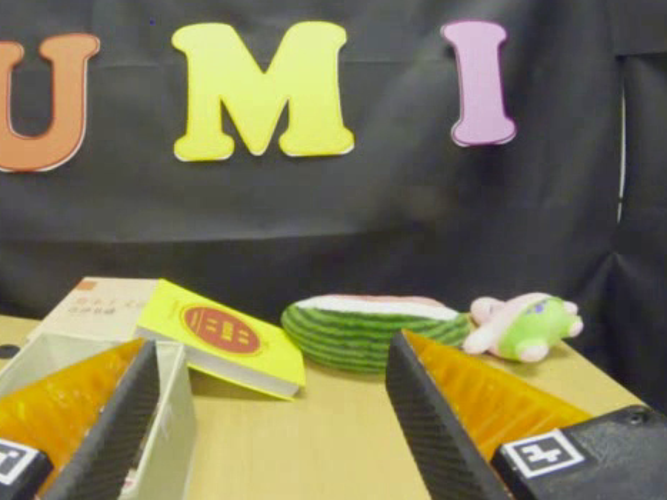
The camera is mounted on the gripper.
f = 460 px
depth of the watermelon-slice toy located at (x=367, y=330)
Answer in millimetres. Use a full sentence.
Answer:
The camera sees the watermelon-slice toy located at (x=367, y=330) at a depth of 680 mm.
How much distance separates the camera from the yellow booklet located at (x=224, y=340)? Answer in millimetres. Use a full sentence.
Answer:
Seen from the camera, the yellow booklet located at (x=224, y=340) lies at a depth of 664 mm.
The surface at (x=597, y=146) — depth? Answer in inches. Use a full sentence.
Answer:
The surface at (x=597, y=146) has a depth from the camera of 37 in.
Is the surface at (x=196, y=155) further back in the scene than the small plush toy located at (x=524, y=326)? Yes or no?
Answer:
yes
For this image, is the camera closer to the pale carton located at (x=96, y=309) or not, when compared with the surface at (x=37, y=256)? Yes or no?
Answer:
yes
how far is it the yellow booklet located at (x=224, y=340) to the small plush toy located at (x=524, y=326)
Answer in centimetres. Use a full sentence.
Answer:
The estimated distance from the small plush toy located at (x=524, y=326) to the yellow booklet located at (x=224, y=340) is 47 cm.
